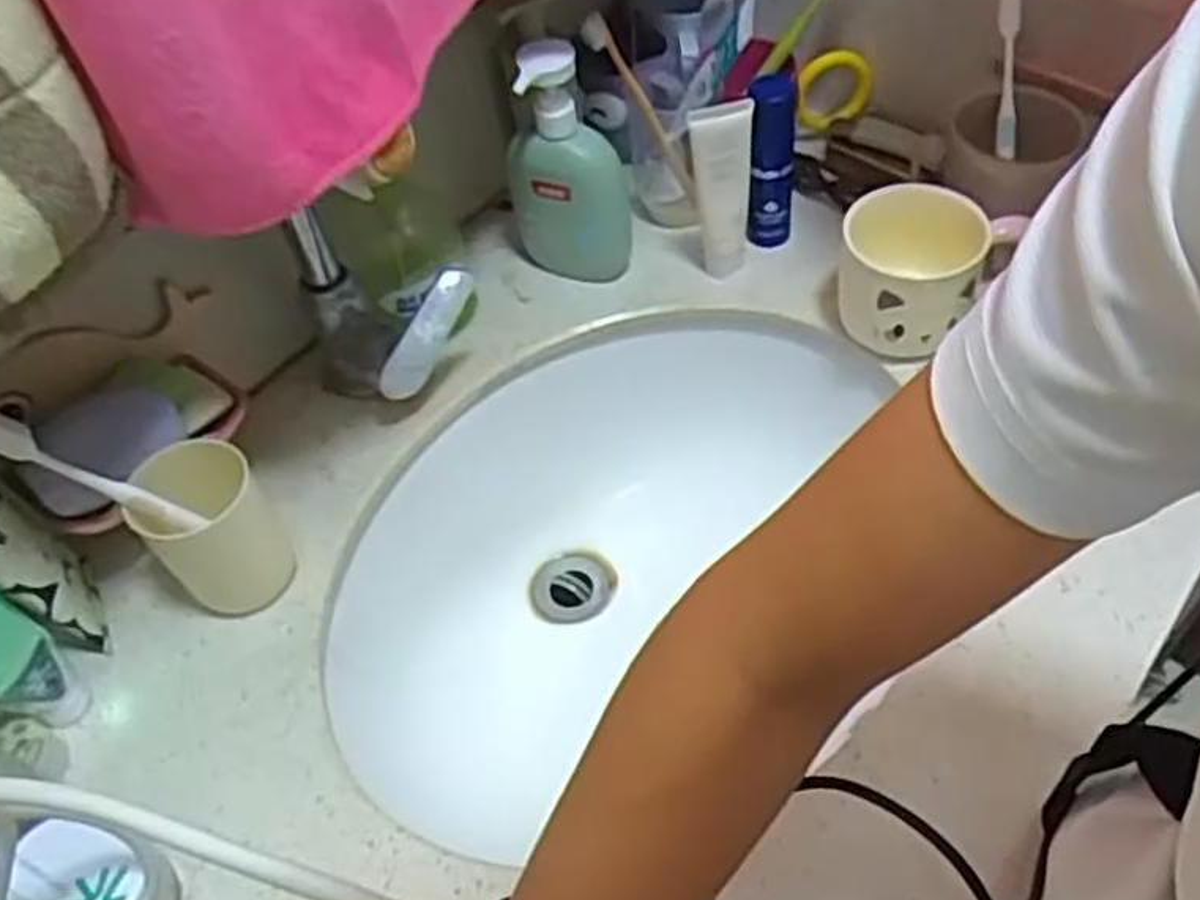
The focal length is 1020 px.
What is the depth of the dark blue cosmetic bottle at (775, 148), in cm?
73.6
